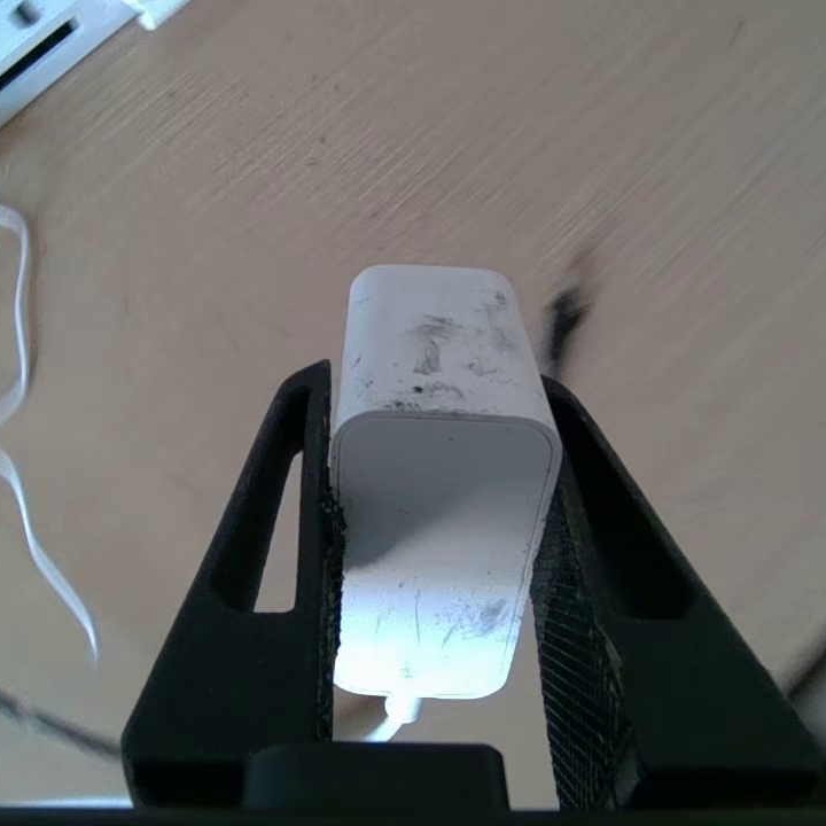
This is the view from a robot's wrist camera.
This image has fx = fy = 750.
(1) What would you say the width of the white adapter seen at (447,449) is, in inches? Reply in plain English.
Solution: That'd be about 1.1 inches.
(2) I need the length of the white adapter seen at (447,449). In inches, please. Reply in plain English.
Solution: 2.7 inches end to end.
